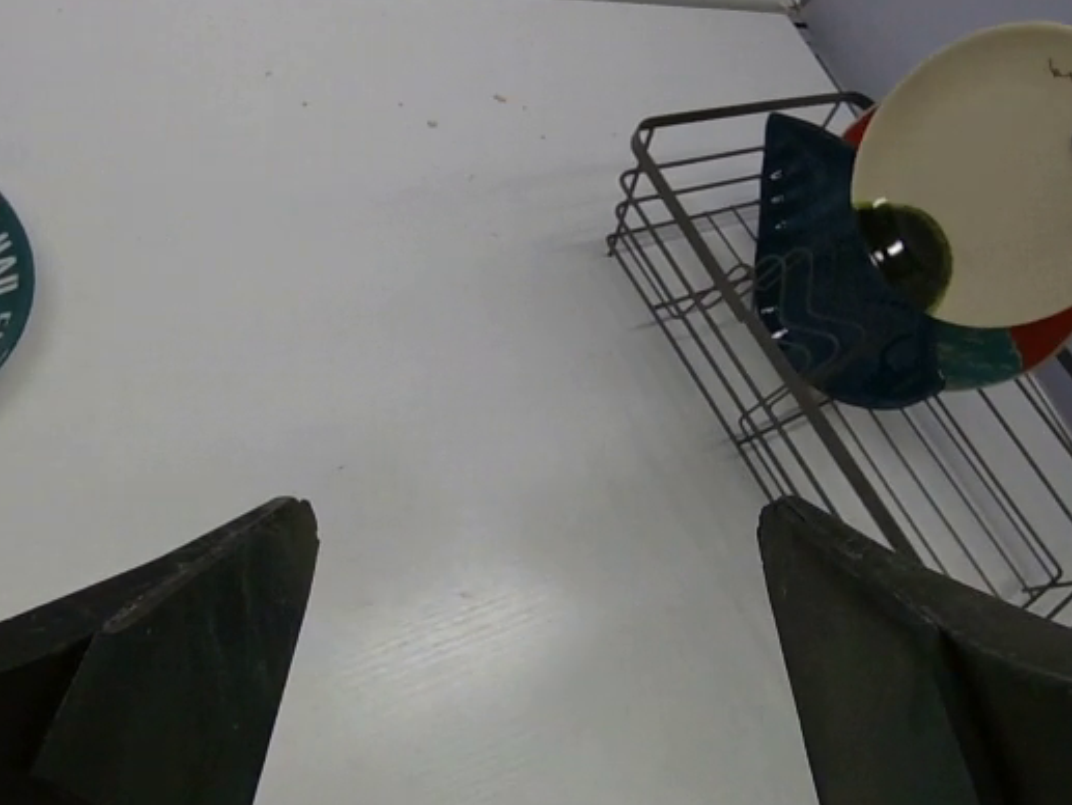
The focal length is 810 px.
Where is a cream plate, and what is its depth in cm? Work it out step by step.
Position in the image: (967, 146)
Opposite edges: (981, 31), (1028, 319)
Size in pixels = √((1028 - 981)² + (319 - 31)²) = 292 px
Physical size ≈ 14.9 cm
Distance from the camera = focal length × physical size / size in pixels = 810 × 14.9 / 292 = 41.3 cm
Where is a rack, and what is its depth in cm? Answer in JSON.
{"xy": [975, 484], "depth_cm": 62.4}
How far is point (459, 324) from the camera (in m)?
0.510
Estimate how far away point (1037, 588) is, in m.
0.596
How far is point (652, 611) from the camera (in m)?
0.470
